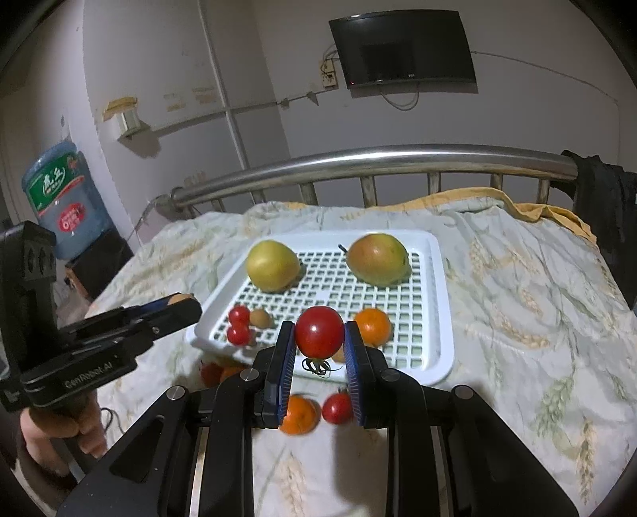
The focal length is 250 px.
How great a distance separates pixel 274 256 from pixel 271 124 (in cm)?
133.3

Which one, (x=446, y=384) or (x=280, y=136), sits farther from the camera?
(x=280, y=136)

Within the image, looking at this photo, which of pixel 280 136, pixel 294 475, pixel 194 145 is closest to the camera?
pixel 294 475

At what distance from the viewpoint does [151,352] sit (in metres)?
0.30

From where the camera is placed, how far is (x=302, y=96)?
1.27m

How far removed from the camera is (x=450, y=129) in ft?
3.66

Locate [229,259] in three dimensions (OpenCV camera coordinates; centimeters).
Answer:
(-17.4, -1.3, 46.6)

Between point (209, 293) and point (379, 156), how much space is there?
1.341 ft

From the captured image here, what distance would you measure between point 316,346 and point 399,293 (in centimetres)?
21.9

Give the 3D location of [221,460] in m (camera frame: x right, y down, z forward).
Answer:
(-0.022, 0.045, 0.040)

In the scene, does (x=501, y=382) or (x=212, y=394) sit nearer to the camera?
(x=212, y=394)

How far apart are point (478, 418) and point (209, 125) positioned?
3.861 feet

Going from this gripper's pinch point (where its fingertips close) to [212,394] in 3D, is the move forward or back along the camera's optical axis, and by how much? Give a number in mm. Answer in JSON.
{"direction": "back", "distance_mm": 60}

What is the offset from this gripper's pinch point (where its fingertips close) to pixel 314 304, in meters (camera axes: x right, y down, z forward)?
(-0.004, 0.014, 0.189)

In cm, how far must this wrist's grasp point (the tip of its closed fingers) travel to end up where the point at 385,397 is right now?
6.4

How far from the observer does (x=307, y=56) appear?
42.20 inches

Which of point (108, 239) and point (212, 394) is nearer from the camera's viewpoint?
point (212, 394)

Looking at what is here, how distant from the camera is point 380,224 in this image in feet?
1.45

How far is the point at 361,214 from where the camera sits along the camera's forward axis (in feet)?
1.56

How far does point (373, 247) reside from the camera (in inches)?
11.41

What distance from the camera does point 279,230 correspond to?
47.9 centimetres

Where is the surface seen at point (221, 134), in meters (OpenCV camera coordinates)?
(-0.439, -0.607, 0.950)

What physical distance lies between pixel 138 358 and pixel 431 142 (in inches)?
63.23

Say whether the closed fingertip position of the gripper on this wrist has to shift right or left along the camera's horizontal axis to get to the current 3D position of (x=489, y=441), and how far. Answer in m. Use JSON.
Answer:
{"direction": "right", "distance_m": 0.047}

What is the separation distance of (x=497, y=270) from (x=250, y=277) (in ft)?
1.17

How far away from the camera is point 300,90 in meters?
1.24

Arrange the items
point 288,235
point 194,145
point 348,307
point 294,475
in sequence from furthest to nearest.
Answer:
point 194,145
point 288,235
point 348,307
point 294,475
